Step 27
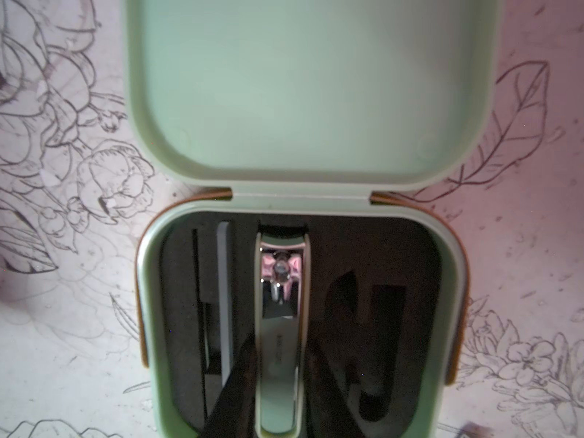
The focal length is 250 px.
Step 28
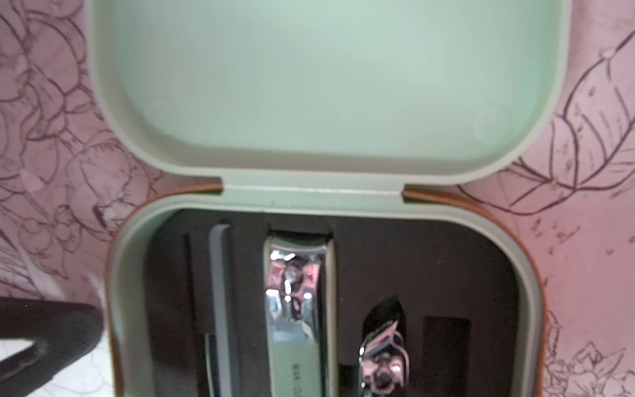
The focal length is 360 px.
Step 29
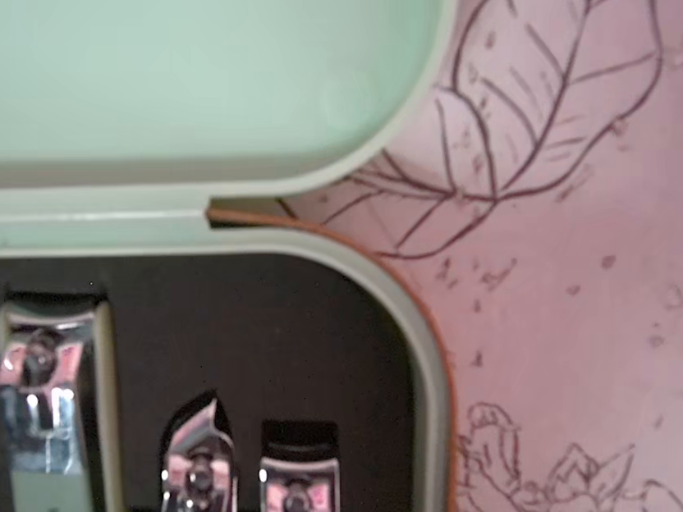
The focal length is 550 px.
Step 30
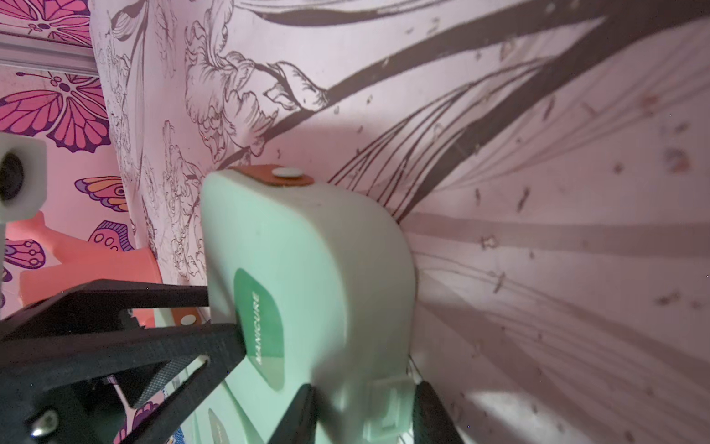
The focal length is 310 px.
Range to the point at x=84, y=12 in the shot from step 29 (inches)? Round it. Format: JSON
{"result_in": 3}
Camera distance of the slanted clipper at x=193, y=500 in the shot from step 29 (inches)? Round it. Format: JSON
{"result_in": 3}
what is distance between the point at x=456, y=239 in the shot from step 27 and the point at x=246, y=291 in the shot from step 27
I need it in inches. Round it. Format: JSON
{"result_in": 3}
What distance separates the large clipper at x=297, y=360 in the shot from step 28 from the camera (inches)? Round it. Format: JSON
{"result_in": 4}
